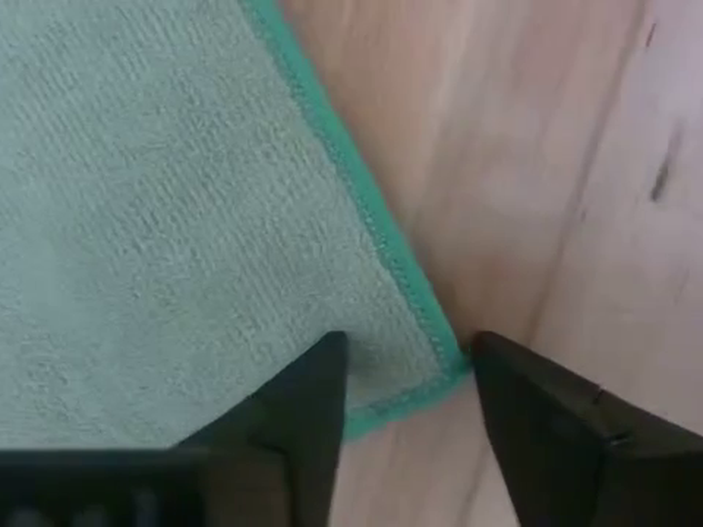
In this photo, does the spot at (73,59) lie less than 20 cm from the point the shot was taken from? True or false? true
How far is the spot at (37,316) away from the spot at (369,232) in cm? 8 cm
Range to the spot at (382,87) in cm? 10 cm
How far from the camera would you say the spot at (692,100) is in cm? 10 cm
